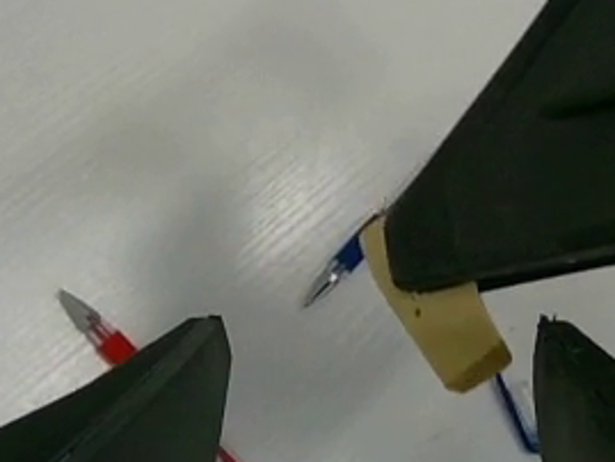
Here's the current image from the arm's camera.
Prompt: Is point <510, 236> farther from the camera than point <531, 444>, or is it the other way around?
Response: Point <531, 444>.

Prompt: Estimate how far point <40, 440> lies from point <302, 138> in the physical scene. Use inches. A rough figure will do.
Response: Approximately 13 inches.

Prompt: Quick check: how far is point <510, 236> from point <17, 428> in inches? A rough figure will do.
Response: Approximately 3 inches.

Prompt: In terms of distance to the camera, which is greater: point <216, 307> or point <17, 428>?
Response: Point <216, 307>.

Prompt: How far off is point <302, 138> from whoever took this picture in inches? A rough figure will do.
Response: Approximately 16 inches.

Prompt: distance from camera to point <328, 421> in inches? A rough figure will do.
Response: Approximately 15 inches.

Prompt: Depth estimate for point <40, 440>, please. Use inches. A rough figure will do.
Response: Approximately 4 inches.

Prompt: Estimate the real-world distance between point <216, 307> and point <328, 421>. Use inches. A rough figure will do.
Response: Approximately 3 inches.

